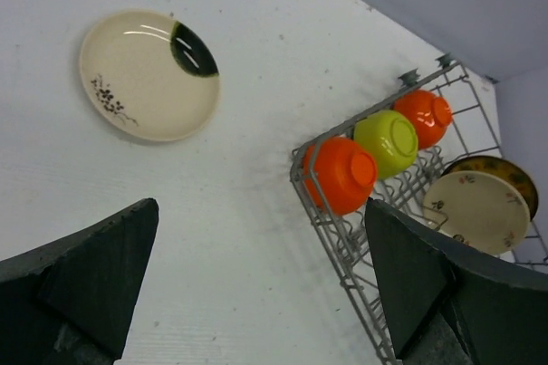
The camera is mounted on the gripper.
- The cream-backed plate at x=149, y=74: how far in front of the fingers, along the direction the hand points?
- 25.8 centimeters.
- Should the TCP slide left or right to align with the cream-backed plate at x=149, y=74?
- Left.
